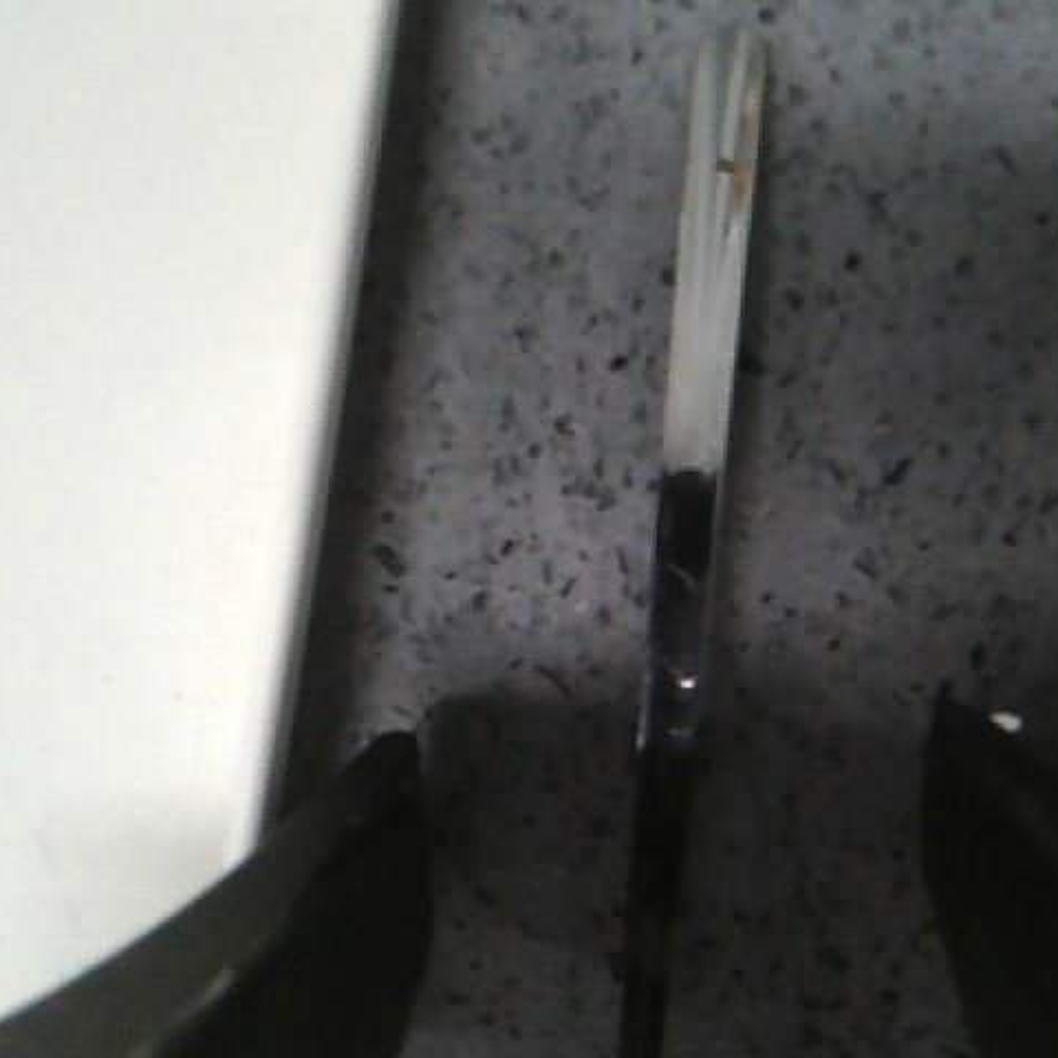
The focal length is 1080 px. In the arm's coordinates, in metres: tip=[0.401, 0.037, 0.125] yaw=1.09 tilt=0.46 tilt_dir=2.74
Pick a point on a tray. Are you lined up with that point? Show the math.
Tray: at (137, 439)
Spot straight below the gripper: (686, 788)
Error right in the image ~ -0.065 m
Error up in the image ~ 0.043 m
Image right, in the arm's axes = (cos(yaw), sin(yaw)) = (cos(1.09), sin(1.09)) = (0.462, 0.887)
Image up, in the arm's axes = (-sin(yaw), cos(yaw)) = (-0.887, 0.462)
Move = error right * image right + error up * image up = -0.065 * (0.462, 0.887) + 0.043 * (-0.887, 0.462) = (-0.068, -0.038) m
New position = tip + move = (0.401, 0.037) + (-0.068, -0.038) = (0.333, -0.001) m
Length of the move = sqrt((-0.068)**2 + (-0.038)**2) = 0.078 m
Lined up (within 0.02 m)? 0.078 >= 0.02, so no
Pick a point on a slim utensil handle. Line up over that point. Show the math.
Slim utensil handle: at (699, 309)
Spot straight below the gripper: (686, 788)
Error right in the image ~ 0.002 m
Error up in the image ~ 0.056 m
Image right, in the arm's axes = (cos(yaw), sin(yaw)) = (cos(1.09), sin(1.09)) = (0.462, 0.887)
Image up, in the arm's axes = (-sin(yaw), cos(yaw)) = (-0.887, 0.462)
Move = error right * image right + error up * image up = 0.002 * (0.462, 0.887) + 0.056 * (-0.887, 0.462) = (-0.049, 0.028) m
New position = tip + move = (0.401, 0.037) + (-0.049, 0.028) = (0.352, 0.065) m
Length of the move = sqrt((-0.049)**2 + 0.028**2) = 0.056 m
Already lined up (within 0.02 m)? 0.056 >= 0.02, so no
